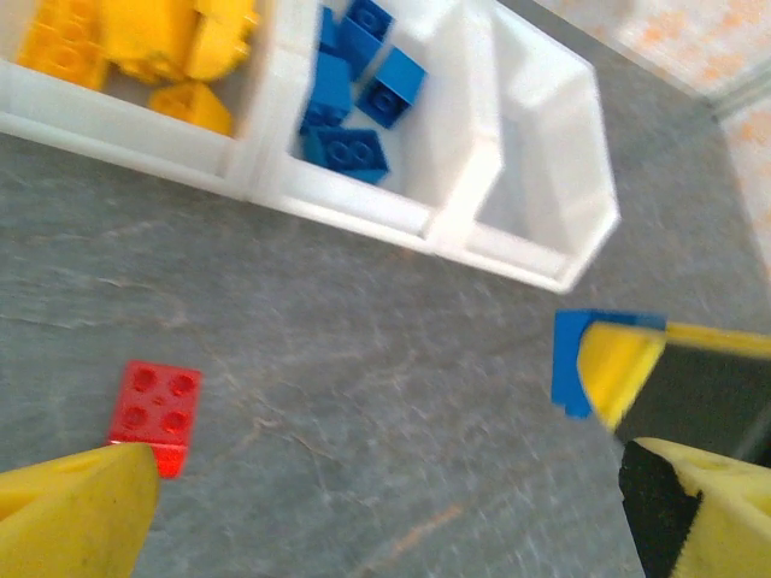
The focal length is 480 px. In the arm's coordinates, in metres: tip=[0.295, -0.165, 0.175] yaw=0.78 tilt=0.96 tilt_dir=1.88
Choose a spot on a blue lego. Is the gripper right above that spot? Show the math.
Blue lego: pixel (389, 95)
Spot straight below the gripper: (202, 471)
Gap right in the picture ≈ 0.086 m
Gap up in the picture ≈ 0.241 m
Picture right, in the arm's axes = (cos(yaw), sin(yaw)) = (cos(0.78), sin(0.78)) = (0.711, 0.703)
Picture up, in the arm's axes = (-sin(yaw), cos(yaw)) = (-0.703, 0.711)
Move = gap right × picture right + gap up × picture up = 0.086 × (0.711, 0.703) + 0.241 × (-0.703, 0.711) = (-0.108, 0.232) m
Target = tip + move = (0.295, -0.165) + (-0.108, 0.232) = (0.187, 0.067) m
Distance to move = √((-0.108)² + 0.232²) = 0.256 m
Lined up (within 0.02 m)? 0.256 ≥ 0.02, so no
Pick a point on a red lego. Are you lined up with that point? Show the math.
Red lego: pixel (153, 414)
Spot straight below the gripper: (202, 471)
Gap right in the picture ≈ -0.028 m
Gap up in the picture ≈ 0.022 m
Picture right, in the arm's axes = (cos(yaw), sin(yaw)) = (cos(0.78), sin(0.78)) = (0.711, 0.703)
Picture up, in the arm's axes = (-sin(yaw), cos(yaw)) = (-0.703, 0.711)
Move = gap right × picture right + gap up × picture up = -0.028 × (0.711, 0.703) + 0.022 × (-0.703, 0.711) = (-0.035, -0.004) m
Target = tip + move = (0.295, -0.165) + (-0.035, -0.004) = (0.260, -0.169) m
Distance to move = √((-0.035)² + (-0.004)²) = 0.035 m
Lined up (within 0.02 m)? 0.035 ≥ 0.02, so no
